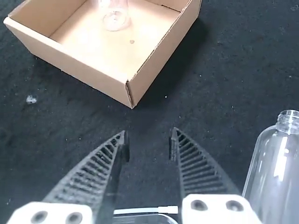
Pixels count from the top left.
Is it more than 10 centimetres from the camera to the uncapped bottle located at (x=275, y=163)?
yes

Give the depth of the spot at (x=274, y=28) relative to the camera. Use cm. No need to be exact. Say it as you would aloud.
twenty-six centimetres

How far into the scene is the spot at (x=259, y=136), counting from the camera in cm? No need to be exact. Say it as you would aloud.
nineteen centimetres

What's the depth to the spot at (x=210, y=120) in cm? No need to be exact. Say it as you would aloud.
twenty-two centimetres

which one closer to camera, the spot at (x=207, y=21) or the spot at (x=94, y=131)?
the spot at (x=94, y=131)

farther from camera: the spot at (x=150, y=168) than the spot at (x=149, y=23)?
no

How far is the spot at (x=259, y=136) to the uncapped bottle located at (x=275, y=163) in cm? No need to be exact. Say it as you would aloud.
three centimetres

